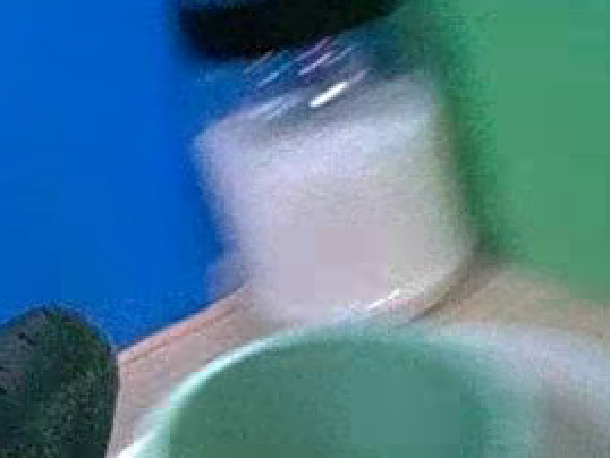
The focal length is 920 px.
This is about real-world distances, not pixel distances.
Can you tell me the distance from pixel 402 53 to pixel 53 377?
0.304 metres

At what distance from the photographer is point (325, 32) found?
33.5cm

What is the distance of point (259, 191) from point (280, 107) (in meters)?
0.035

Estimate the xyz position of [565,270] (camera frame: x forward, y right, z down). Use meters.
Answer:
(0.361, 0.104, 0.017)

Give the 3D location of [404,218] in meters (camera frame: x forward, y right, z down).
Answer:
(0.369, 0.040, -0.004)

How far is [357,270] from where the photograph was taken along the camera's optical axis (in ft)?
1.220

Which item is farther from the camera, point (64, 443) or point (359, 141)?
point (359, 141)

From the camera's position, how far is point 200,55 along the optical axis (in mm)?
346

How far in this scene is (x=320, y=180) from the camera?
35.7 cm

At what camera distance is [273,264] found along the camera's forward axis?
38.1 centimetres

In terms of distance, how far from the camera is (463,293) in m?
0.394

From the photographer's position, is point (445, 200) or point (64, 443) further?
point (445, 200)

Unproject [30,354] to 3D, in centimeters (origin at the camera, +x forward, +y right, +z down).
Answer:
(8.4, -2.5, 1.1)

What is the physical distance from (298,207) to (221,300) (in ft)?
0.358

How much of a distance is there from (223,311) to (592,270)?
183 millimetres

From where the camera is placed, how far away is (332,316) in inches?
15.08

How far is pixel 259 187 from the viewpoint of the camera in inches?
14.36

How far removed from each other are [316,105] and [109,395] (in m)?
0.264

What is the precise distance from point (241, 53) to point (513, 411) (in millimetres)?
197

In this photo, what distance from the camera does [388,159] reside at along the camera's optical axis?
36.0 centimetres
